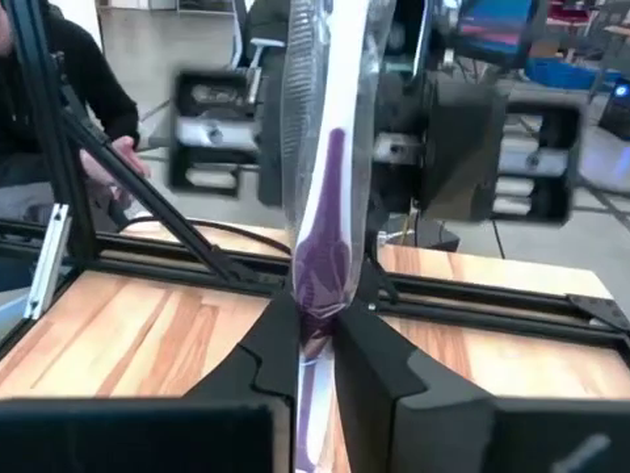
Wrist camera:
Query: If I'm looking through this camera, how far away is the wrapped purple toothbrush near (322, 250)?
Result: 9.2 cm
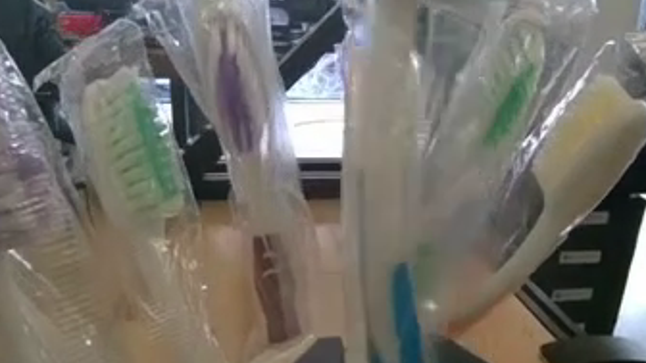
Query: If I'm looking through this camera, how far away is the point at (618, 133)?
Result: 12.7 cm
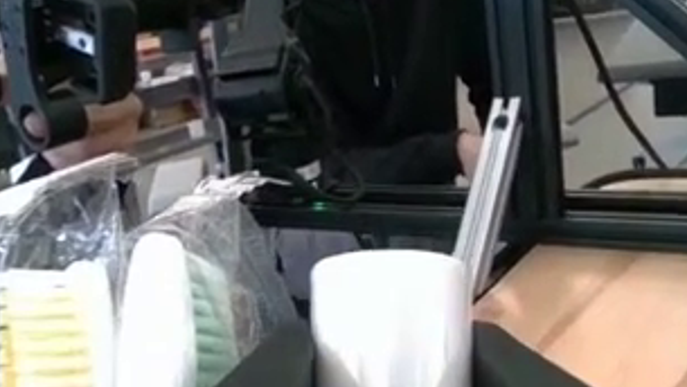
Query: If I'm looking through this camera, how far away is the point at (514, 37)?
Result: 49.6 cm
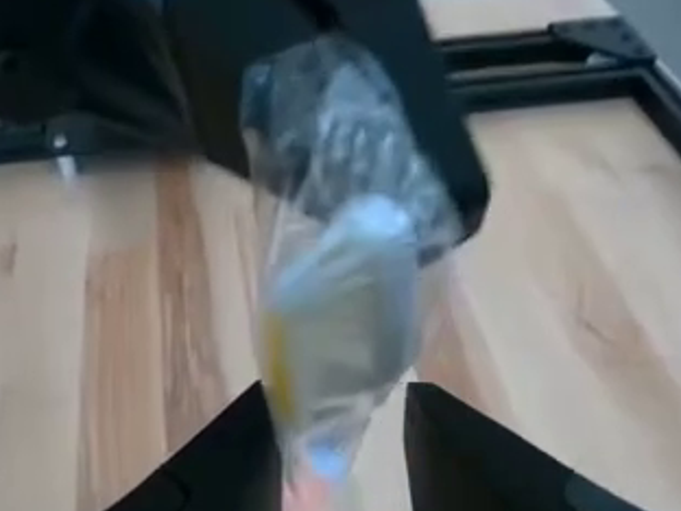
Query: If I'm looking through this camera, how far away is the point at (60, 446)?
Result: 33.4 cm
